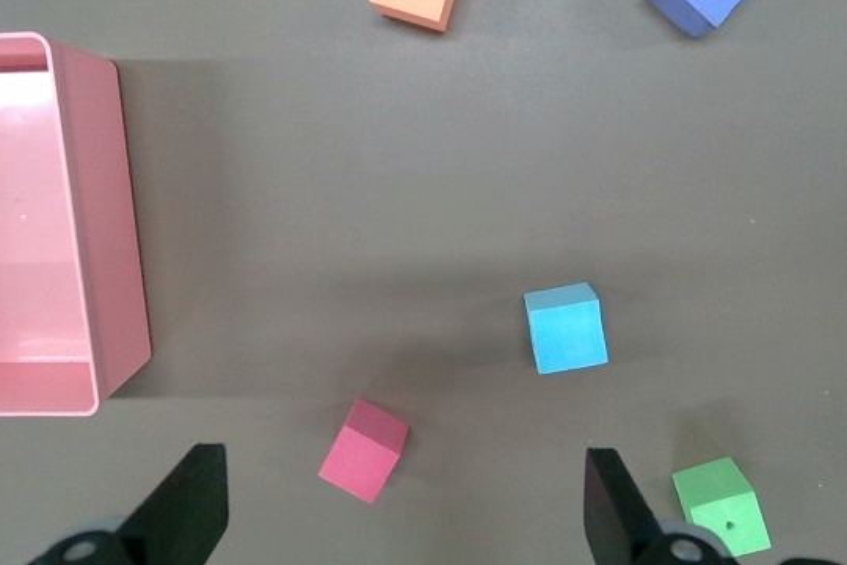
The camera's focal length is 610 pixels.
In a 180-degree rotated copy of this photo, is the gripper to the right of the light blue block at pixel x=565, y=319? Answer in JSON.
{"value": "yes"}
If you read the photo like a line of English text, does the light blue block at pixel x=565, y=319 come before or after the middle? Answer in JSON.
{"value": "after"}
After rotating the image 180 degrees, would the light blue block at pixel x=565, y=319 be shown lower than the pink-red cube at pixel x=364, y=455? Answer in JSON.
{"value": "yes"}
